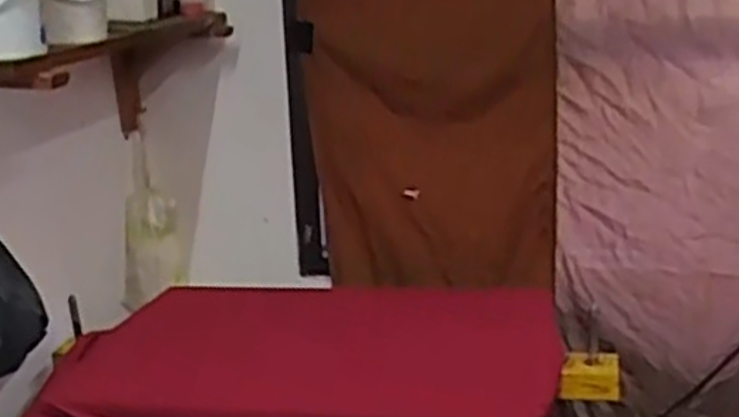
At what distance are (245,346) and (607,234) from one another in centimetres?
61.1

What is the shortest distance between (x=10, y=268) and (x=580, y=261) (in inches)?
35.99

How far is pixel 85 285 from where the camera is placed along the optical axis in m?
1.62

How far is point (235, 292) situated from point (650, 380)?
68.8cm

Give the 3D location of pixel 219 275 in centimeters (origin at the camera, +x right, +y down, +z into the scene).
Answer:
(-28.1, 12.5, 175.5)

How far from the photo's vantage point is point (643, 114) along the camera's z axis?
1574mm

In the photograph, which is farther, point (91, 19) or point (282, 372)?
point (282, 372)

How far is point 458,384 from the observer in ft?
4.93

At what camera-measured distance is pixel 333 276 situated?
171.3 centimetres

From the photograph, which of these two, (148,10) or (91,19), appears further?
(148,10)

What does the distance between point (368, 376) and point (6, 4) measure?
2.526ft

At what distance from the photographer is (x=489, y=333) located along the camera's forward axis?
4.730ft

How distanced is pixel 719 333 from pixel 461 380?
0.41 m

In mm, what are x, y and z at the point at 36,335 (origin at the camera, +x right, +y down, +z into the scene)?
(-430, 163, 1196)

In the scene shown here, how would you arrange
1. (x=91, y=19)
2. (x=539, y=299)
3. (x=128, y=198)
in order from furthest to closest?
(x=128, y=198) > (x=539, y=299) > (x=91, y=19)

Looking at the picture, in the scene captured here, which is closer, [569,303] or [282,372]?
[282,372]

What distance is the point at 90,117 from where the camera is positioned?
1.55 metres

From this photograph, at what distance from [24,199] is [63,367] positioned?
350 millimetres

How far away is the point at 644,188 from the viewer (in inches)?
58.74

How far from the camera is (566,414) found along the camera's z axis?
159.0cm

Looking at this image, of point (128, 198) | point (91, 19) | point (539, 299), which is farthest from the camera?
point (128, 198)

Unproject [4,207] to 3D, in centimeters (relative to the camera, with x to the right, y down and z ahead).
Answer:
(-58.9, -0.2, 150.1)

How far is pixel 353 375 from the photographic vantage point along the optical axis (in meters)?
1.46
